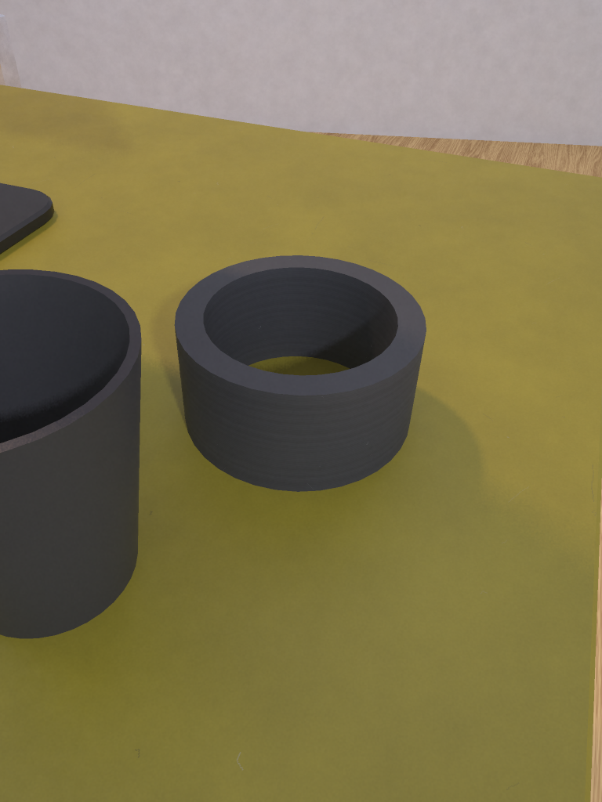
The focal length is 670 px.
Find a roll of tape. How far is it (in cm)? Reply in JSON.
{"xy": [299, 410], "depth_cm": 23.0}
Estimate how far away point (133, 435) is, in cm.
18.5
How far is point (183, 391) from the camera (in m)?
0.268
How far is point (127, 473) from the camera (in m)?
0.188
